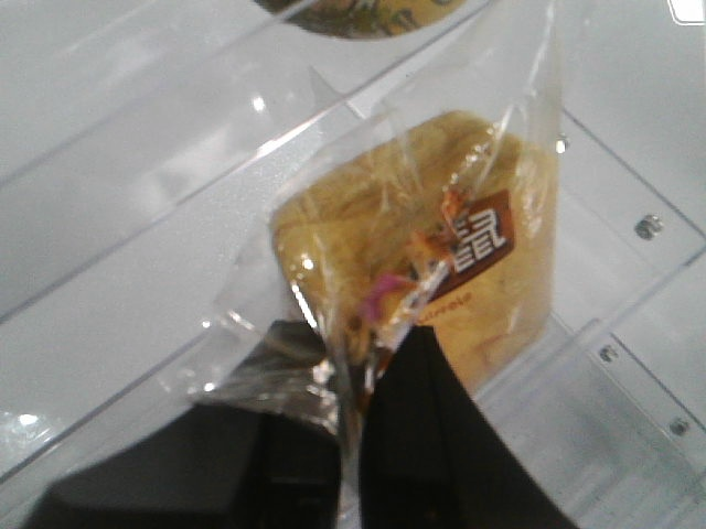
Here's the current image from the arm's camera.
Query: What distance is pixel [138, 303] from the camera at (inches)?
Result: Around 11.6 in.
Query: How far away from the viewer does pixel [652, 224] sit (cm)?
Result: Around 31.2 cm.
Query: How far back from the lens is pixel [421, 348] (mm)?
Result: Around 104 mm.
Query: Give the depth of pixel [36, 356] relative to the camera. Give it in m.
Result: Around 0.284 m.
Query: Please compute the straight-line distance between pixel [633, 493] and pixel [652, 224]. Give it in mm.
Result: Around 145 mm.
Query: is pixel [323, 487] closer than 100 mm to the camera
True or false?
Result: True.
